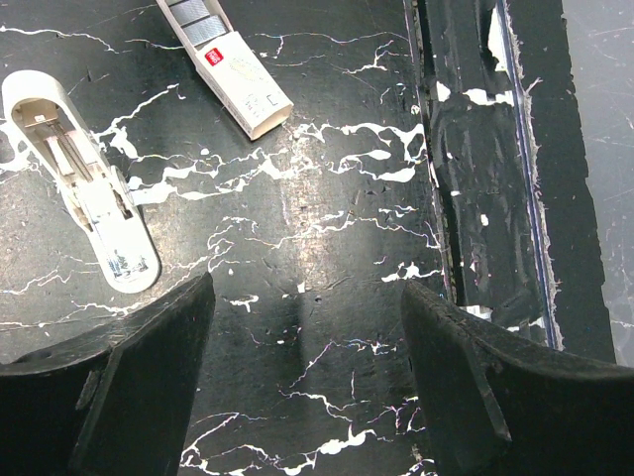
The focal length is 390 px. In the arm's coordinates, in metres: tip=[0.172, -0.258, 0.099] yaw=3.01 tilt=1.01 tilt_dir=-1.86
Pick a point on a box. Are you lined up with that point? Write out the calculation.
Box: pixel (228, 64)
Going straight down, the gripper lands at: (271, 288)
Error right in the picture ~ -0.030 m
Error up in the picture ~ 0.123 m
Picture right, in the arm's axes = (cos(yaw), sin(yaw)) = (cos(3.01), sin(3.01)) = (-0.991, 0.131)
Picture up, in the arm's axes = (-sin(yaw), cos(yaw)) = (-0.131, -0.991)
Move = error right * picture right + error up * picture up = -0.030 * (-0.991, 0.131) + 0.123 * (-0.131, -0.991) = (0.014, -0.126) m
New position = tip + move = (0.172, -0.258) + (0.014, -0.126) = (0.186, -0.384) m
Length of the move = sqrt(0.014**2 + (-0.126)**2) = 0.127 m
Lined up (within 0.02 m)? 0.127 >= 0.02, so no
